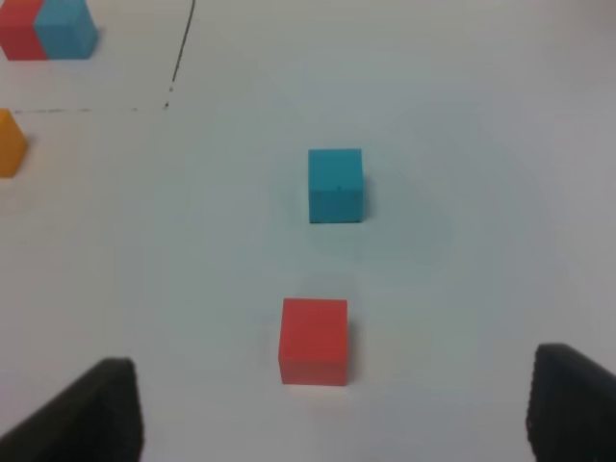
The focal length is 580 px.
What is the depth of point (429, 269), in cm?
39.1
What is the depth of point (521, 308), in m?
0.371
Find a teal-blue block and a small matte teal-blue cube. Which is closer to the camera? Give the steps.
Teal-blue block: at (64, 28), depth ~ 51.6 cm
Small matte teal-blue cube: at (334, 168), depth ~ 40.3 cm
Depths: 40.3 < 51.6
Closer: small matte teal-blue cube
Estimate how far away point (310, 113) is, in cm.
49.3
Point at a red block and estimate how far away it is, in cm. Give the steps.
Location: (313, 350)
Edges: (312, 384), (315, 300)
Apparent size = sqrt((315 - 312)**2 + (384 - 300)**2) = 84 px
Real size ~ 4.9 cm
Depth = focal length * real size / apparent size = 580 * 4.9 / 84 = 33.8 cm
